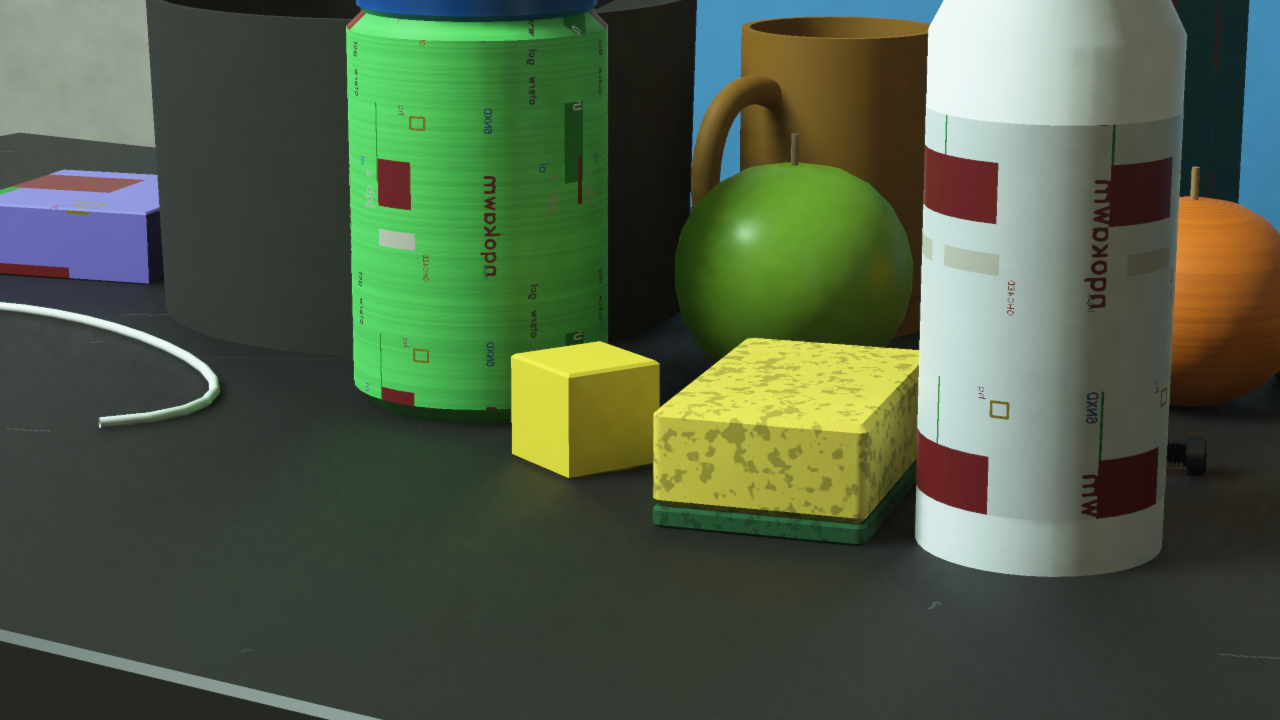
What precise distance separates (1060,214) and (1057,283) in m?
0.017

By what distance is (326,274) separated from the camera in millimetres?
929

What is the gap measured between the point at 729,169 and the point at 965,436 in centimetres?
80.5

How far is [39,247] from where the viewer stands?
105.6 centimetres

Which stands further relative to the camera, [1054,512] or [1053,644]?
[1054,512]

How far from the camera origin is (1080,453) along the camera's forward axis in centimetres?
69.3

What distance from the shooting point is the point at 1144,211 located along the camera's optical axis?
2.246 feet

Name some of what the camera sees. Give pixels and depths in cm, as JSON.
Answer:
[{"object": "block", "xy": [584, 409], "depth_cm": 78.3}, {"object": "sponge", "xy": [789, 442], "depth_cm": 72.3}]

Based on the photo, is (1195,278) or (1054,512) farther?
(1195,278)

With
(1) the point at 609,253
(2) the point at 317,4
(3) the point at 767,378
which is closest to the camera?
(3) the point at 767,378

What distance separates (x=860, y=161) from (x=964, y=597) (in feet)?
0.949

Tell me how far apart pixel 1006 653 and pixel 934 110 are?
14.3 cm

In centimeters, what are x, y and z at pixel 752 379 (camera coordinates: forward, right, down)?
(76.5, 3.1, 0.5)

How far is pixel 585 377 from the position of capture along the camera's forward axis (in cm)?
78.1

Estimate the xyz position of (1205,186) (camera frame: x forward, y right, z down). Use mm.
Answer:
(1026, 212, -65)

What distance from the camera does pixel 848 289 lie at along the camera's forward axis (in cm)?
85.9

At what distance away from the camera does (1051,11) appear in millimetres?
671

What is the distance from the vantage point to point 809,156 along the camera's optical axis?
94.5cm
